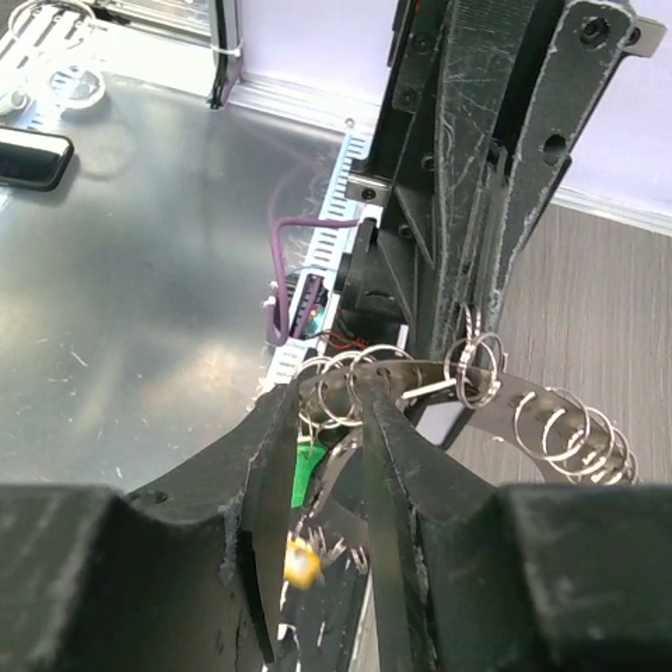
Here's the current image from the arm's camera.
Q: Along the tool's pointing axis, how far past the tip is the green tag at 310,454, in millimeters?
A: About 7mm.
